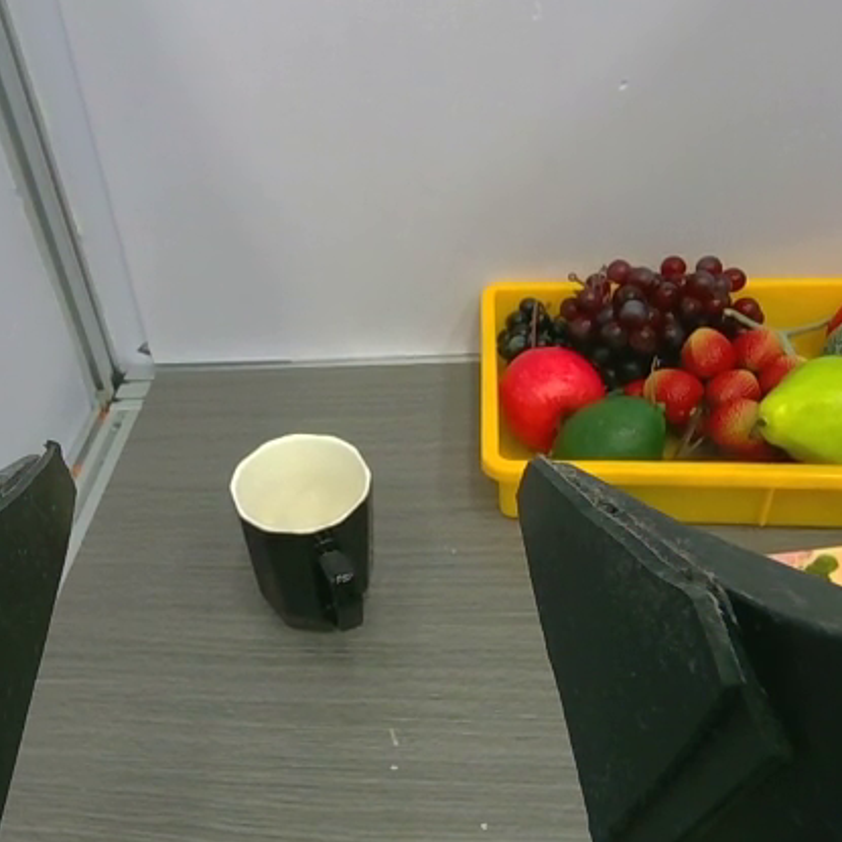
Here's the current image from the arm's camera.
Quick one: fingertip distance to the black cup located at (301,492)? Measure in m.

0.37 meters

